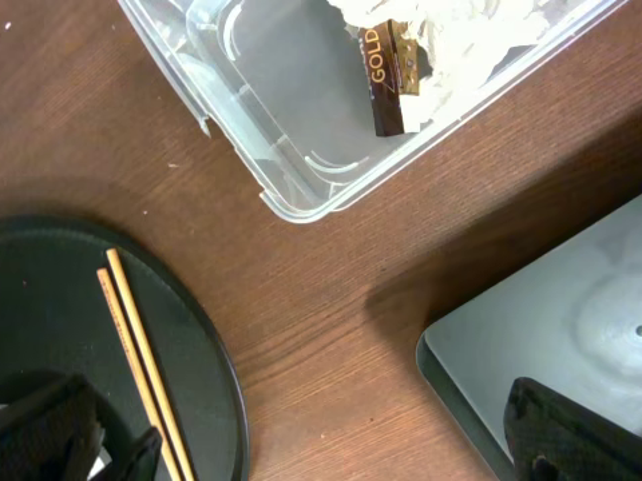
Only counting the approach direction, the round black tray @ (2,325) is forward of the fingertip plane by 25.0 centimeters.
Taken left-right from the claw, the round black tray @ (2,325) is located 27.0 centimeters left.
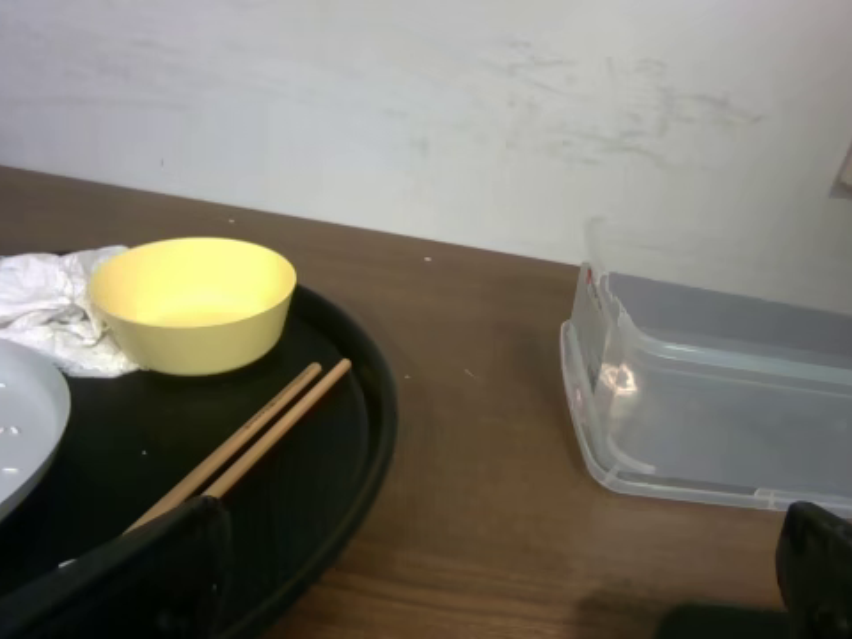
Only counting the approach direction, the bowl @ (192,293) is forward of the fingertip plane by 30.7 centimeters.
Taken left-right from the claw, the plate @ (11,384) is located 27.3 centimeters left.
